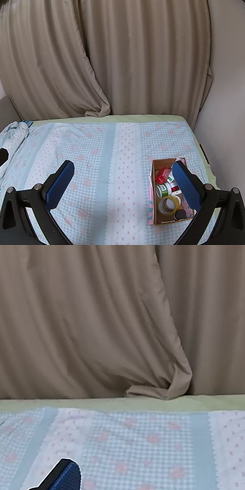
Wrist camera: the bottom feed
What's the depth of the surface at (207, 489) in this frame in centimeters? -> 61.1 cm
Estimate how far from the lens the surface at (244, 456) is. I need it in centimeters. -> 68.3 cm
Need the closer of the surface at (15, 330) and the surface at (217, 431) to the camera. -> the surface at (217, 431)
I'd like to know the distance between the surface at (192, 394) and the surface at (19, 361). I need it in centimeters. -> 87.4 cm
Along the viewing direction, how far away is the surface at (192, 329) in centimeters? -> 96.0 cm
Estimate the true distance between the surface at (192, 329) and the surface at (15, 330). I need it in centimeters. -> 81.2 cm
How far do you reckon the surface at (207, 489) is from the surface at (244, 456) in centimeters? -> 17.9 cm
